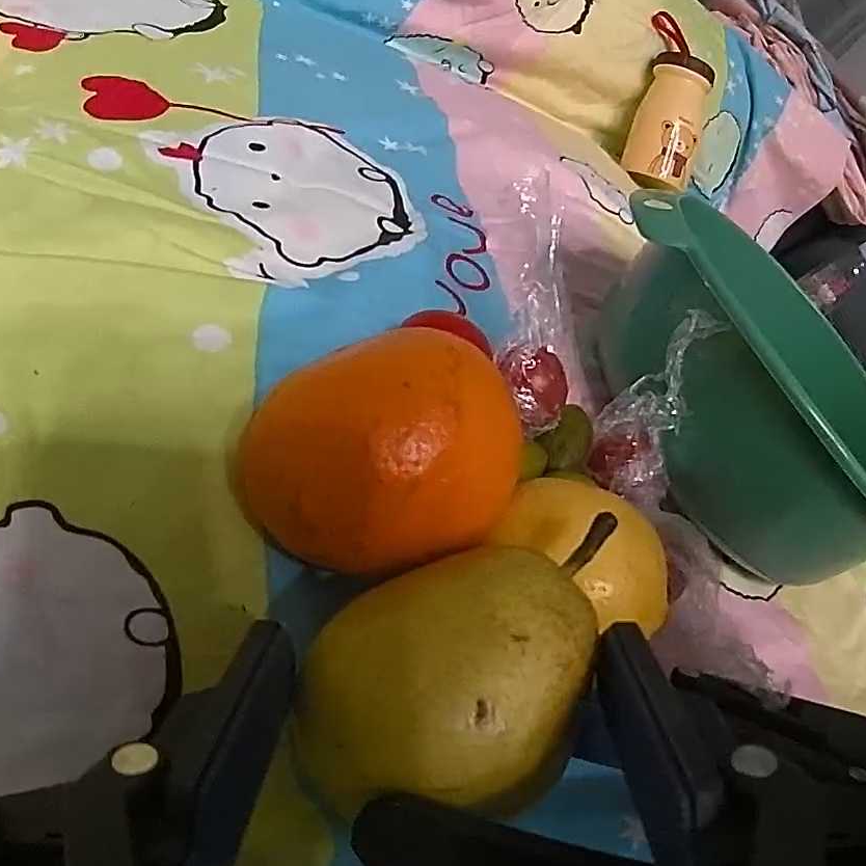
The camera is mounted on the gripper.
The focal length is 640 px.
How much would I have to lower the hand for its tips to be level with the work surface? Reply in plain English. The fingertips are 2.9cm off the work surface.
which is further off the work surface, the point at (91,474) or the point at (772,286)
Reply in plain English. Of the point at (91,474) and the point at (772,286), the point at (772,286) is higher.
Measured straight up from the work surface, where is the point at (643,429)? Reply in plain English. Measured up from the work surface, the point at (643,429) is at 2.7cm.
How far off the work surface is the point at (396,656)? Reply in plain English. Measured up from the work surface, the point at (396,656) is at 4.4cm.
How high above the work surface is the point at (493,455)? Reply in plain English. Measured up from the work surface, the point at (493,455) is at 4.8cm.
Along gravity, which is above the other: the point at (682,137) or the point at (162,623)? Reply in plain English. The one that's higher is the point at (682,137).
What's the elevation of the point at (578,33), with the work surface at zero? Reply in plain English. Relative to the work surface, the height of the point at (578,33) is 8.0cm.
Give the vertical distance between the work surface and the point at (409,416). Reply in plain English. The point at (409,416) is 4.9cm above the work surface.
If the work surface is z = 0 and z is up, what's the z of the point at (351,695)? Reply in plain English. Relative to the work surface, the height of the point at (351,695) is 3.7cm.
